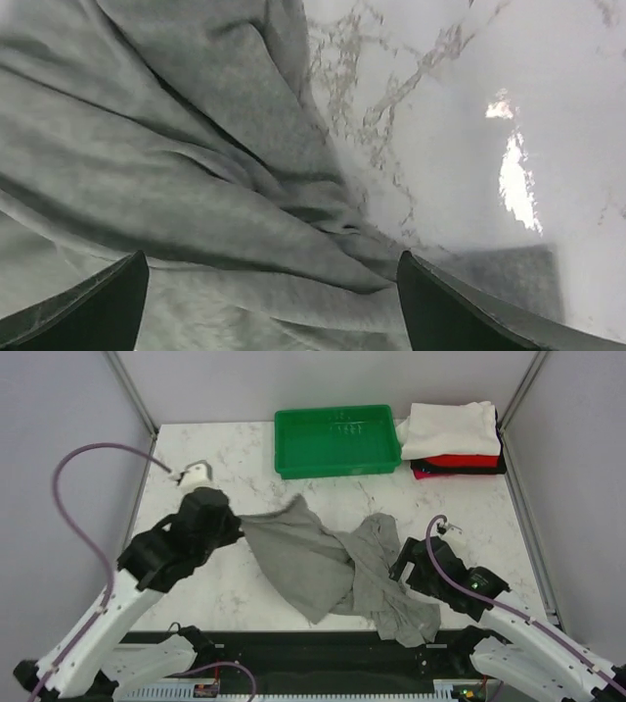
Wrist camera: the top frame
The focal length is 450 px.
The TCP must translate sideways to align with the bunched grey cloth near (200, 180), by 3 centimetres left.
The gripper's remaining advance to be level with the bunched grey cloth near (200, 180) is 5 centimetres.
